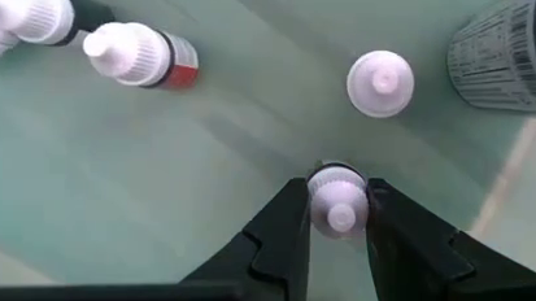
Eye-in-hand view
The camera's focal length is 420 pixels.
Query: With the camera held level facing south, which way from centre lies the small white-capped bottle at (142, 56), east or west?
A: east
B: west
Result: A: east
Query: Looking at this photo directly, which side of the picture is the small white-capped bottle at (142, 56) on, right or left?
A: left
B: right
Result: A: left
